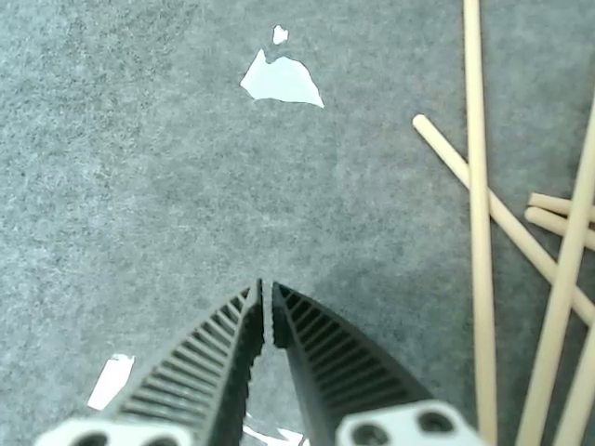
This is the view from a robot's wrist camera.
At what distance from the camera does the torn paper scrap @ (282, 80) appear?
6 in.
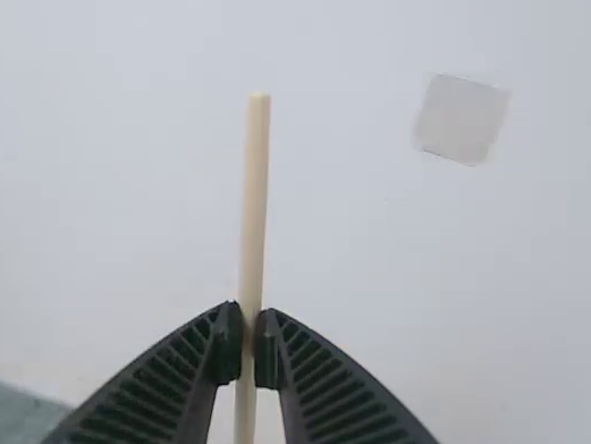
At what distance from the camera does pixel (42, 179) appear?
19 in.
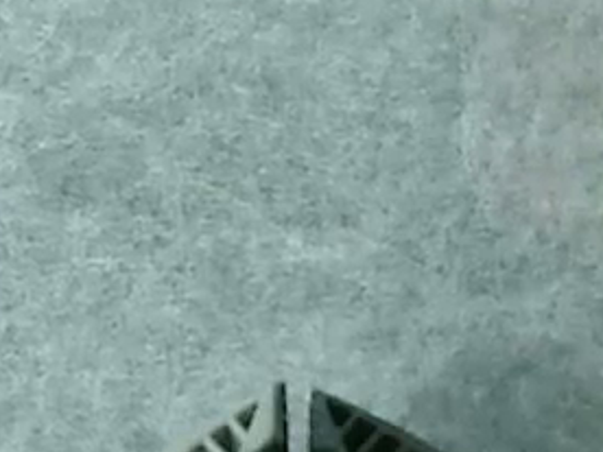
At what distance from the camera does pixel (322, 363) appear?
6 in.
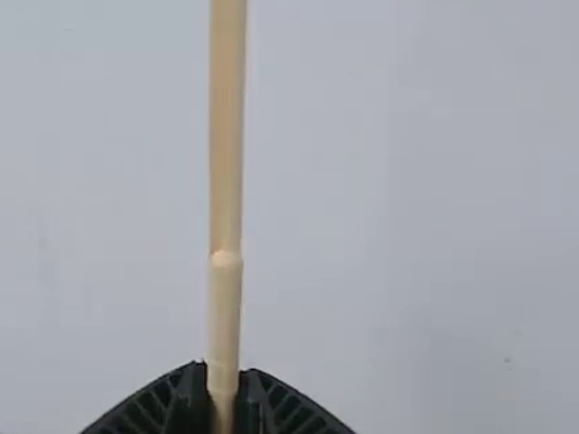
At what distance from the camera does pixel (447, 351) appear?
15 in.
